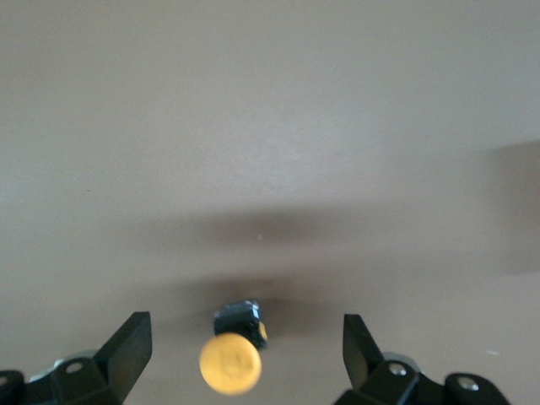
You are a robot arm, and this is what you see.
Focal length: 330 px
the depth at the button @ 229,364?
21 cm
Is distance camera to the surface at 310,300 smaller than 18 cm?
no
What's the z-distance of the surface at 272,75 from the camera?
27 cm
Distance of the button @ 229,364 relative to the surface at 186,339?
9 cm
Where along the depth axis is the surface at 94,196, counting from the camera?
27 cm
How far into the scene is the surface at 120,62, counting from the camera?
27 cm
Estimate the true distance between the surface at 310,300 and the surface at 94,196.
20 cm
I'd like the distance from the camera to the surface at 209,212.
27 cm
